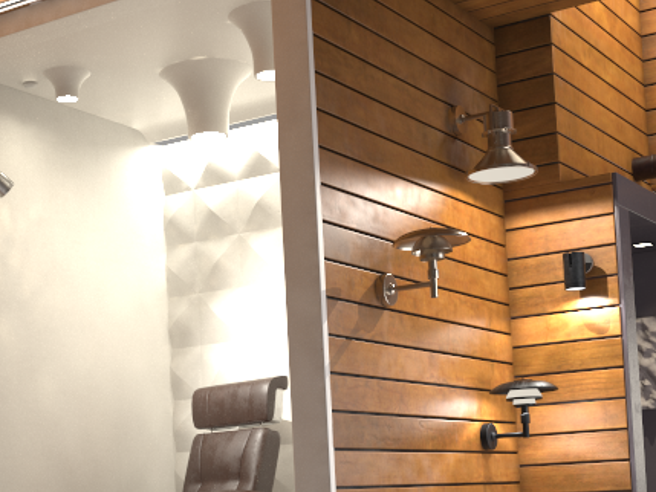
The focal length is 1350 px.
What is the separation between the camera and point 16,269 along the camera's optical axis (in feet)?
20.1

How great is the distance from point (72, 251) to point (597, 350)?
249 centimetres

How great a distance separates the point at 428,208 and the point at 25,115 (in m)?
2.02

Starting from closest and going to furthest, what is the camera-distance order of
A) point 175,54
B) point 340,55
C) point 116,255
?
point 340,55, point 175,54, point 116,255

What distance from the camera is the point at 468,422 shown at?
5.70 metres

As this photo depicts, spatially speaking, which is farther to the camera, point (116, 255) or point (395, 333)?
point (116, 255)

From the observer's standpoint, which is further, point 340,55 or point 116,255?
point 116,255

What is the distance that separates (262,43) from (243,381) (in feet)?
5.49

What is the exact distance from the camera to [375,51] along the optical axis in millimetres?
5373

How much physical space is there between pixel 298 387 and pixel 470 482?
1233 millimetres

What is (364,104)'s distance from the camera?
523 centimetres

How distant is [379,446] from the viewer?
4.97 meters

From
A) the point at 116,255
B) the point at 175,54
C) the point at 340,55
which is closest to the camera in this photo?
the point at 340,55

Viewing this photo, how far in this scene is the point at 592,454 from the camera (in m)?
5.96

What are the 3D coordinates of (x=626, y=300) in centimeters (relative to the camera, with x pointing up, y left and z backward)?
(-24, -129, -603)

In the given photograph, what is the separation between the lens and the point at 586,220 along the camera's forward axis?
6.13 meters

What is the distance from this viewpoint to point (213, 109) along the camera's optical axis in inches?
244

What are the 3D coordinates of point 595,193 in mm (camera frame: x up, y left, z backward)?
(218, -1162, -6133)

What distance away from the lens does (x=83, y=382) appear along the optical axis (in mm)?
6427

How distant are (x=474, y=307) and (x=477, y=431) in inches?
21.1

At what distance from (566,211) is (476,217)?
436 mm

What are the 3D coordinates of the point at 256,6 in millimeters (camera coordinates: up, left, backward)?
(934, 290, -5516)

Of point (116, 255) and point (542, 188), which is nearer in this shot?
point (542, 188)
